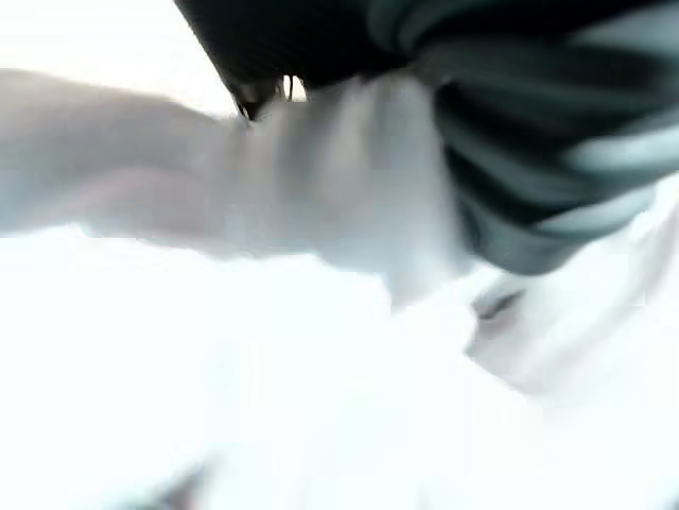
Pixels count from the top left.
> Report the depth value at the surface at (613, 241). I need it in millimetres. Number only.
84
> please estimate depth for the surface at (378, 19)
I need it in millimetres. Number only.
68
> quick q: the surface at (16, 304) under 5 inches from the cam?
Yes
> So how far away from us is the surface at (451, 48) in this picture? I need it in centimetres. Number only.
6.3
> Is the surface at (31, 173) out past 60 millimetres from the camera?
Yes
